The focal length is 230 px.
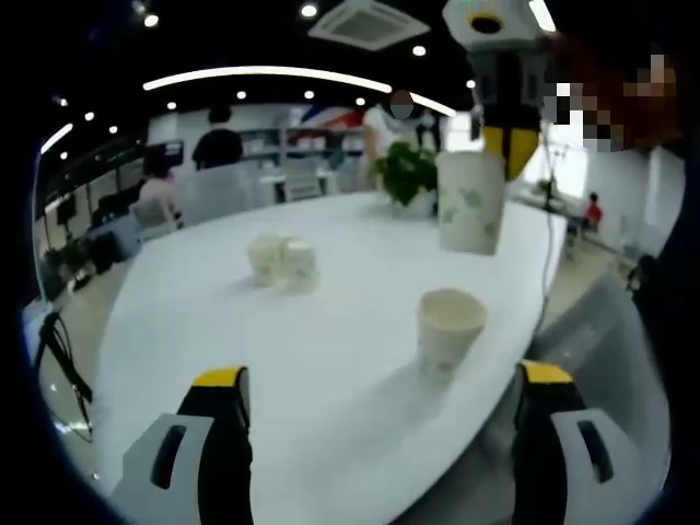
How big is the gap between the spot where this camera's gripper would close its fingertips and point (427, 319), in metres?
0.102

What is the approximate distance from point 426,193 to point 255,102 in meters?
5.159

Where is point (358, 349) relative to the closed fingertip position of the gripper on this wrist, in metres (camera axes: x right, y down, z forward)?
(-0.017, 0.055, 0.168)

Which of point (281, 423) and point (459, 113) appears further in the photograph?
point (459, 113)

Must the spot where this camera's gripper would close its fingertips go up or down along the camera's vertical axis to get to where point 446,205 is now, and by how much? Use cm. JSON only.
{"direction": "up", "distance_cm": 10.4}

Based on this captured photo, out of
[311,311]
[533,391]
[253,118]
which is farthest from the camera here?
[253,118]

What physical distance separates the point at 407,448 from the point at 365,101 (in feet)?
22.541

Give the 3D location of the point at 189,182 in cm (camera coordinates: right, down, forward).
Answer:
(-88.0, -41.5, 80.0)

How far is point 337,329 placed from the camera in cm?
32.4

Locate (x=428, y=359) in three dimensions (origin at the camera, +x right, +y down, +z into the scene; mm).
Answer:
(59, 98, 236)

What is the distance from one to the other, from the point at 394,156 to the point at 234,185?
79.2cm

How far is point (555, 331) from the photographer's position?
10.53 inches

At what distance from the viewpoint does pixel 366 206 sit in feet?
3.550

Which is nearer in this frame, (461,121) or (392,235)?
(392,235)

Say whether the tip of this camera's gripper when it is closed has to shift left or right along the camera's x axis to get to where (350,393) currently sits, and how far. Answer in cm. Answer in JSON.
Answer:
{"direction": "left", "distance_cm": 2.3}

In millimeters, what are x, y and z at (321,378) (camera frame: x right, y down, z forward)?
(-61, 128, 245)

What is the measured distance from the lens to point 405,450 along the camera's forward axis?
6.64 inches

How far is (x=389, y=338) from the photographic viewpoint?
0.312m

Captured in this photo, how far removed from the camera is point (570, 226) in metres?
2.392

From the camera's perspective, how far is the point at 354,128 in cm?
532.2

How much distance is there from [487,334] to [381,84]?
4805mm

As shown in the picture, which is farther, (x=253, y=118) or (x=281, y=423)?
(x=253, y=118)

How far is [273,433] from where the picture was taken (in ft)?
0.568

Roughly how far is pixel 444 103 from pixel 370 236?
6.168 metres

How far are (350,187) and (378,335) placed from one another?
2.511m

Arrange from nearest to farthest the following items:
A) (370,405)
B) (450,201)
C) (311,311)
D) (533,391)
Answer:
(533,391) → (450,201) → (370,405) → (311,311)

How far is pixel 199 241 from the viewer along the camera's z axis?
661 millimetres
